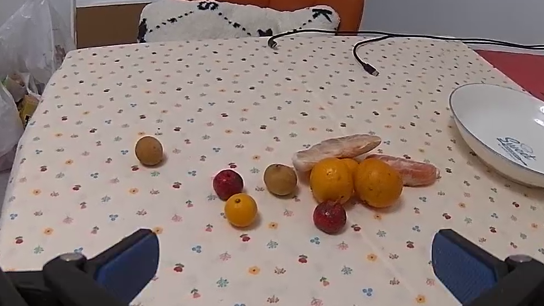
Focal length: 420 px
To push the small orange fruit seen at 377,180 away from the brown fruit seen at 281,180, should I put my hand on the right or left side of the small orange fruit seen at 377,180, as seen from the camera?
(A) right (B) left
=> B
Is it false or true that the small orange fruit seen at 377,180 lies on the side of the brown fruit seen at 281,180 opposite the left?
(A) false (B) true
=> B
